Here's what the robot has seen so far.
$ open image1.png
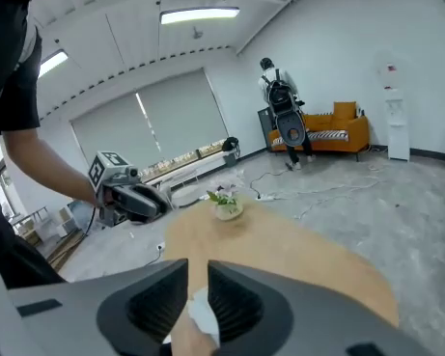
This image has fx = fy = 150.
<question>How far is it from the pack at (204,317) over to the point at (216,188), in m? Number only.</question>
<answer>0.44</answer>
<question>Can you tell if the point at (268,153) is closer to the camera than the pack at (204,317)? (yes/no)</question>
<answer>no</answer>
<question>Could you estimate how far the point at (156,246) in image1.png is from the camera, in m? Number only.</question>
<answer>1.35</answer>
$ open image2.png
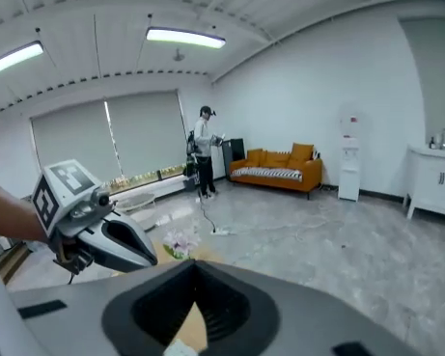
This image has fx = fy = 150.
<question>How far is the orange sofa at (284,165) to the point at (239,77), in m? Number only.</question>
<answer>2.24</answer>
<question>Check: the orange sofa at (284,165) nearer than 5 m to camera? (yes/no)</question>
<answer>yes</answer>
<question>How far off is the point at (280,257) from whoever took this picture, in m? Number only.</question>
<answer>1.14</answer>
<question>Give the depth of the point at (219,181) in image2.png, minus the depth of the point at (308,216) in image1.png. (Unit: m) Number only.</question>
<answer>2.85</answer>
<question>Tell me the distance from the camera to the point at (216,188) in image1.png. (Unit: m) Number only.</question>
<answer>0.60</answer>
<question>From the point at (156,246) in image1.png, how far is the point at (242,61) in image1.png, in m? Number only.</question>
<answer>4.48</answer>
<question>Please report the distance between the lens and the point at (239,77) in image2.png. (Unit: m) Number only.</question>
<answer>3.06</answer>
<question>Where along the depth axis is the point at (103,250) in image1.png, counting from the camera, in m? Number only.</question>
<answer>1.46</answer>
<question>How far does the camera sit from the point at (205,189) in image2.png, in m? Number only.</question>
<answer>2.96</answer>
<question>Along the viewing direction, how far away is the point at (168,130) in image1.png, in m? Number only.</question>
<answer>3.15</answer>
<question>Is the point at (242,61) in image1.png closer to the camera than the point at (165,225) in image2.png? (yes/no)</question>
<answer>no</answer>
